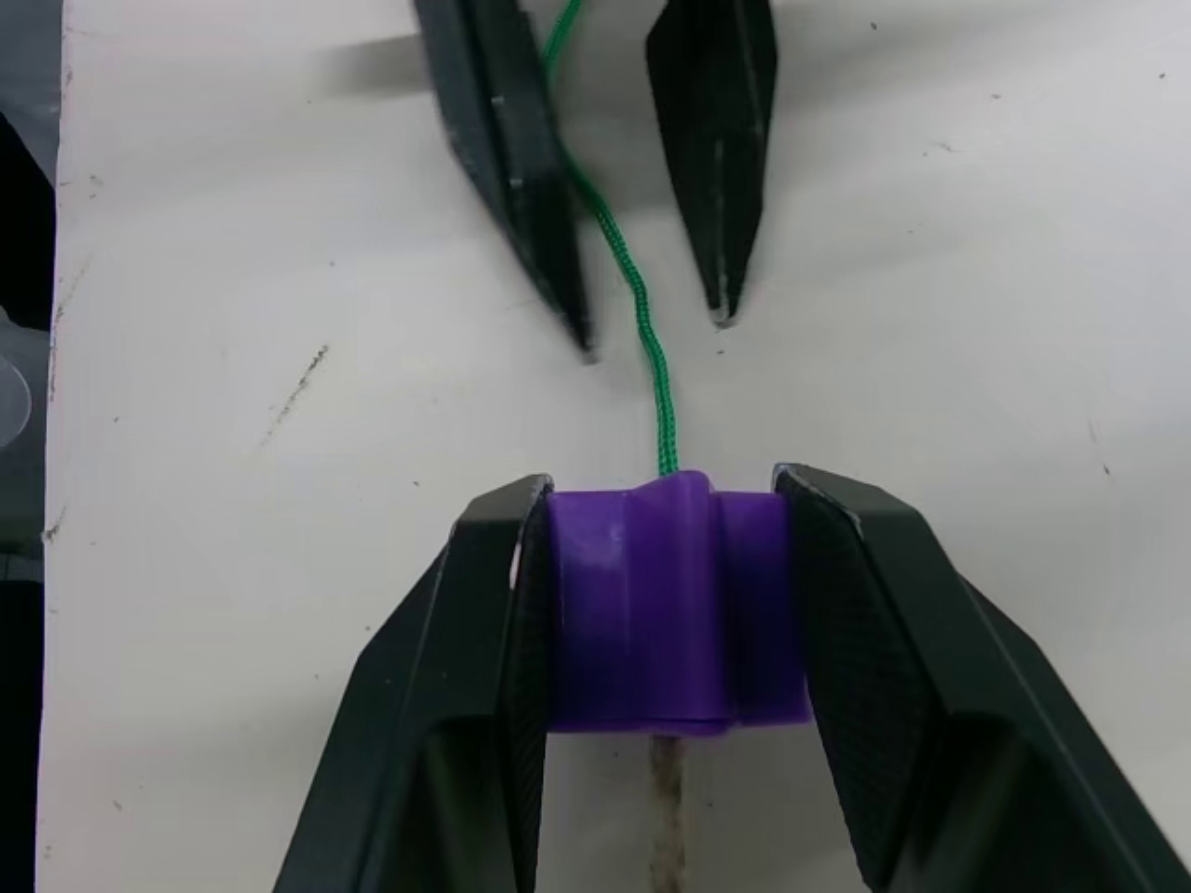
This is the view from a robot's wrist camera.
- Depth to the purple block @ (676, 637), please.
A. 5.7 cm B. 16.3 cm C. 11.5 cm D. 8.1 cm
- D
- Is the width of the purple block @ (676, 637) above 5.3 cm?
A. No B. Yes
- A
